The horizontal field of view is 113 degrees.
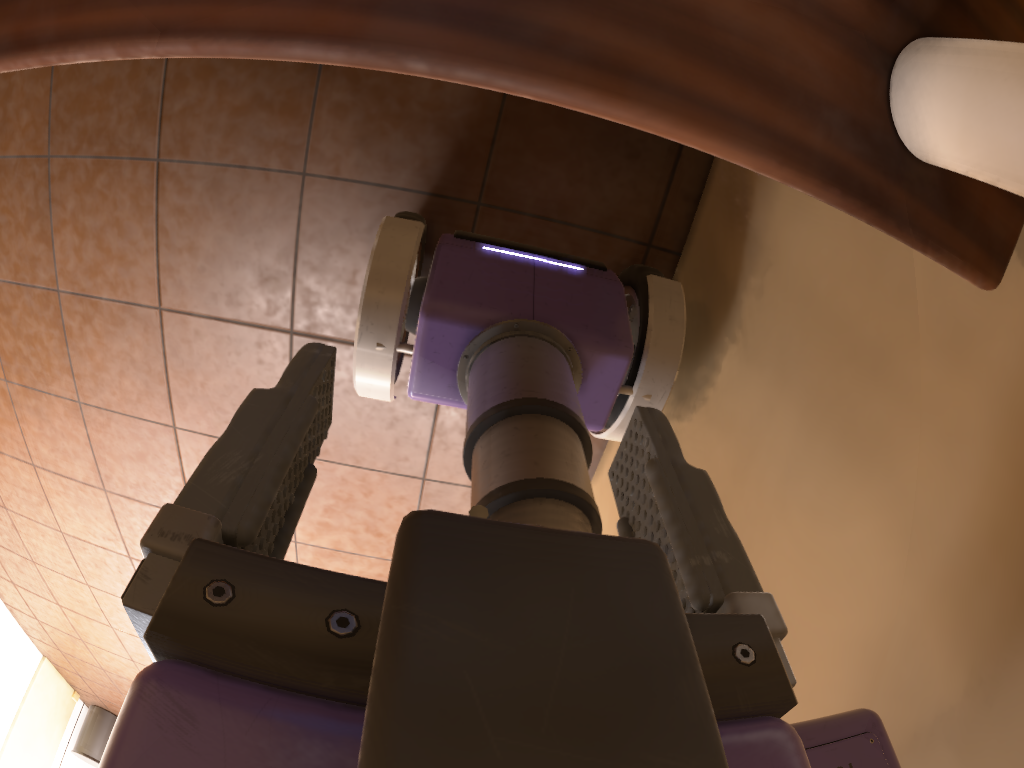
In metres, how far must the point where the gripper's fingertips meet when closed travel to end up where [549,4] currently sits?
0.207

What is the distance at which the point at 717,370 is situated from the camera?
0.877m

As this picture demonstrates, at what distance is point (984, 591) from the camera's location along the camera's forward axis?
29.9 cm

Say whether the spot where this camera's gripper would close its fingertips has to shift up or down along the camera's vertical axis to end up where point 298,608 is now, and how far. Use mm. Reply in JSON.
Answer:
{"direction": "down", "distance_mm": 21}

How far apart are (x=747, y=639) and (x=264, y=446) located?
3.92 inches

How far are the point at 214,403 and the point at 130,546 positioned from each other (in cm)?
94.2

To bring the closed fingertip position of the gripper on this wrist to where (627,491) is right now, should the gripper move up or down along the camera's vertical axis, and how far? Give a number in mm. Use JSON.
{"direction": "down", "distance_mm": 23}

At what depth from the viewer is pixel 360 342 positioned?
0.790 meters

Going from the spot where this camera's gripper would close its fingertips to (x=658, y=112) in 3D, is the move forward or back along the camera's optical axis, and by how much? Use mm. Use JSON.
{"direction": "forward", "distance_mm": 84}

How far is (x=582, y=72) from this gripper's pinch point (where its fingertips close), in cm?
18.8

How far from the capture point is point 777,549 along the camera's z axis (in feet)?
2.031

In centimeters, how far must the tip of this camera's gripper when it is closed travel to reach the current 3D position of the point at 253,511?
8.3

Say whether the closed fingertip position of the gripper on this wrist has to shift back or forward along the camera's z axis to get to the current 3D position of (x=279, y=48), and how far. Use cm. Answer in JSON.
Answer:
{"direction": "forward", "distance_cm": 5.8}

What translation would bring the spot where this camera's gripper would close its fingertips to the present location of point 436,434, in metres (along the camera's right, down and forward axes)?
(-0.185, 0.121, 1.171)

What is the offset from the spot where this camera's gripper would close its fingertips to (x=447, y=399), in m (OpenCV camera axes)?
(-0.095, 0.016, 0.680)

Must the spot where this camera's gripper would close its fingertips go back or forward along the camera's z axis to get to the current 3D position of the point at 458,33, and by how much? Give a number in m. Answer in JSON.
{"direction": "forward", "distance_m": 0.060}

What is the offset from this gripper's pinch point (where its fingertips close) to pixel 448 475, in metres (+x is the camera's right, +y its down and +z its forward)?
(-0.164, 0.241, 1.245)

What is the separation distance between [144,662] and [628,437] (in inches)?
127.97

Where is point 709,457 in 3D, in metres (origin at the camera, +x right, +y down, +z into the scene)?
(0.342, 0.127, 0.851)

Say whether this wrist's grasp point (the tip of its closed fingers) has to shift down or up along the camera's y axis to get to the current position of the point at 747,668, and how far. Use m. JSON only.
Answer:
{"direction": "down", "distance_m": 0.035}
